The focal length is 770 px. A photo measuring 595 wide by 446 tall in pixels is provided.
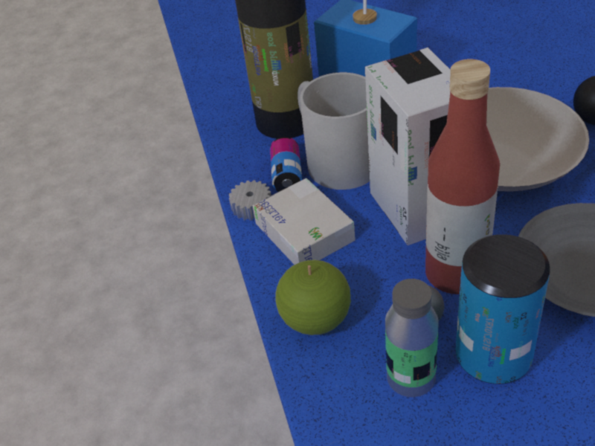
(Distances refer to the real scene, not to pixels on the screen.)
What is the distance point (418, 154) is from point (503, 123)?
0.235 m

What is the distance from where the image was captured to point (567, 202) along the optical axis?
806mm

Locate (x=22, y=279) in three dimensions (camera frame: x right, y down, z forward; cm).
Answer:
(-74.8, 15.5, 210.0)

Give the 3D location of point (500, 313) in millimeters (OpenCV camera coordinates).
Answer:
(155, 69, 589)

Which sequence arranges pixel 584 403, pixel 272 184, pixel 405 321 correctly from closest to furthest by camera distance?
pixel 405 321, pixel 584 403, pixel 272 184

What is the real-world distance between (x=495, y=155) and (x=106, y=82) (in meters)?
2.330

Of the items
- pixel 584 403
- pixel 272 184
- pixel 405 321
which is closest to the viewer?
pixel 405 321

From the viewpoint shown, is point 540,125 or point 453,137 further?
point 540,125

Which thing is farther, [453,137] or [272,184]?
[272,184]

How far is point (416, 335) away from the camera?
1.973 feet

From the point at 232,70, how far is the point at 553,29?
0.438 metres

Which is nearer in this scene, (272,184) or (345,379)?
(345,379)

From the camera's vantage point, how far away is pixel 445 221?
672mm

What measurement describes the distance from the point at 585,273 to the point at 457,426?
209 mm

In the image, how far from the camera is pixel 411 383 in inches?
25.32

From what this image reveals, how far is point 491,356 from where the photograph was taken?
629 mm

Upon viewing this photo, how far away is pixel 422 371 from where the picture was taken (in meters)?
0.633

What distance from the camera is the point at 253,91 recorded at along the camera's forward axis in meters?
0.902

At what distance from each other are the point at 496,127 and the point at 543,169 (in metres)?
0.084

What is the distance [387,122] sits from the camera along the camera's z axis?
0.722 meters

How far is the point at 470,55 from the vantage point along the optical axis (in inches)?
40.06

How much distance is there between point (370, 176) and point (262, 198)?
0.117 m

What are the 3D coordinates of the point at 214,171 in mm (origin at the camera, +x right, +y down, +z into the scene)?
(-96, -60, 898)
